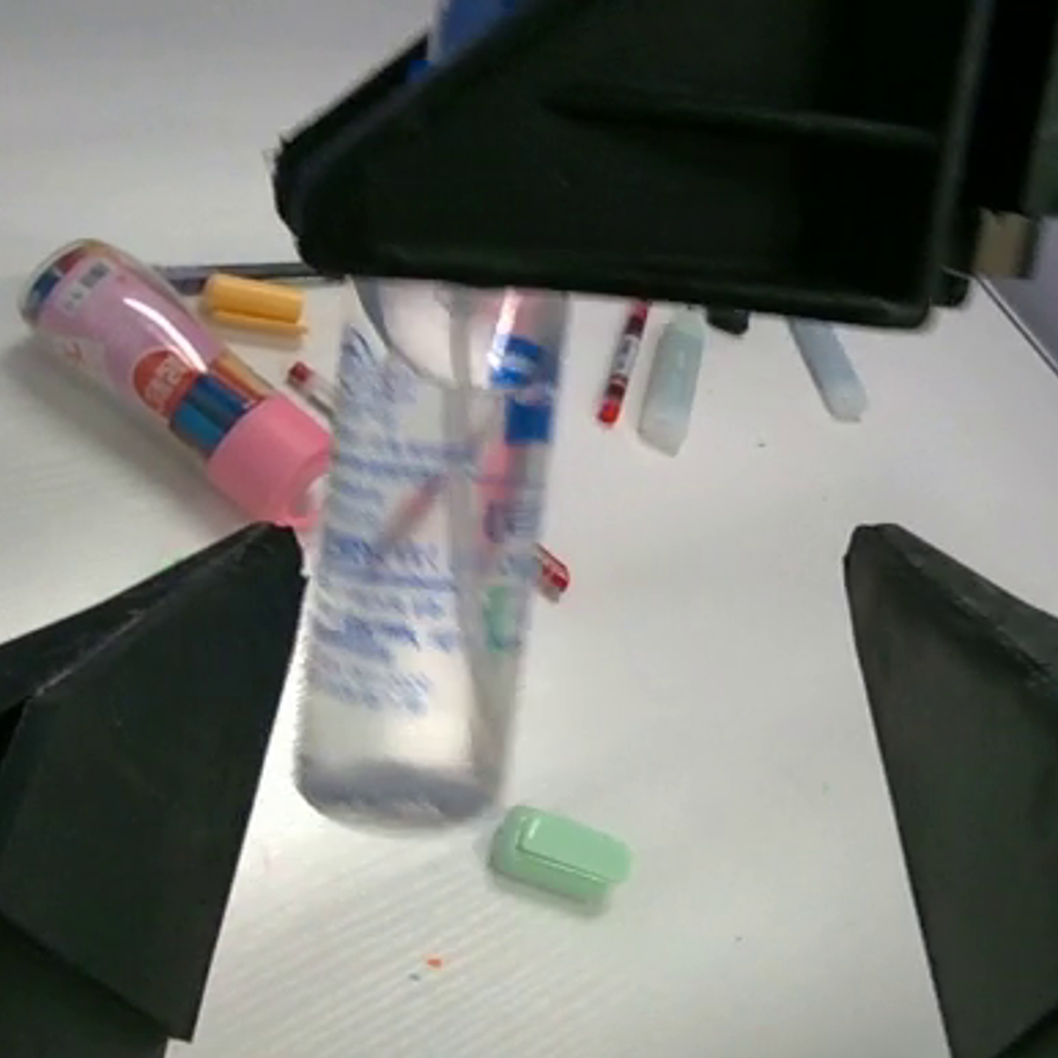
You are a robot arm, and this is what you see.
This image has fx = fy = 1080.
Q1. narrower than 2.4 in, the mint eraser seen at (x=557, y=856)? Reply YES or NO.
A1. YES

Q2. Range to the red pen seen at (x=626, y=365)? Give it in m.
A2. 0.545

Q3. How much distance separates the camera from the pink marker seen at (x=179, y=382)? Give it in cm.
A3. 38.5

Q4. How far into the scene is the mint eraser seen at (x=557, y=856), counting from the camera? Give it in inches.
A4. 14.3

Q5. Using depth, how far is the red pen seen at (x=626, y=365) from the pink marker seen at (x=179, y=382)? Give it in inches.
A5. 9.0

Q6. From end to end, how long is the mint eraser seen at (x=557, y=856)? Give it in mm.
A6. 47

